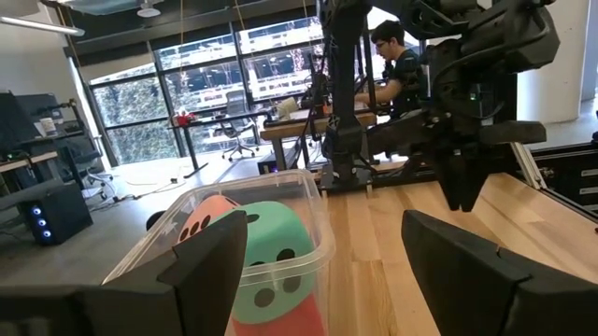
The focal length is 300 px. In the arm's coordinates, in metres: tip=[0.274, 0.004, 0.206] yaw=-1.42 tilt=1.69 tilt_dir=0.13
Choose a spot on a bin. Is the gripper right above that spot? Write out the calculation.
Bin: at (318, 272)
Spot straight below the gripper: below the image
Offset right in the image ~ -0.013 m
Offset up in the image ~ 0.113 m
Image right, in the arm's axes = (cos(yaw), sin(yaw)) = (cos(-1.42), sin(-1.42)) = (0.150, -0.989)
Image up, in the arm's axes = (-sin(yaw), cos(yaw)) = (0.989, 0.150)
Move = offset right * image right + offset up * image up = -0.013 * (0.150, -0.989) + 0.113 * (0.989, 0.150) = (0.110, 0.030) m
Goal = tip + move = (0.274, 0.004) + (0.110, 0.030) = (0.384, 0.034) m
Length of the move = sqrt(0.110**2 + 0.030**2) = 0.114 m
Lined up (within 0.02 m)? 0.114 >= 0.02, so no
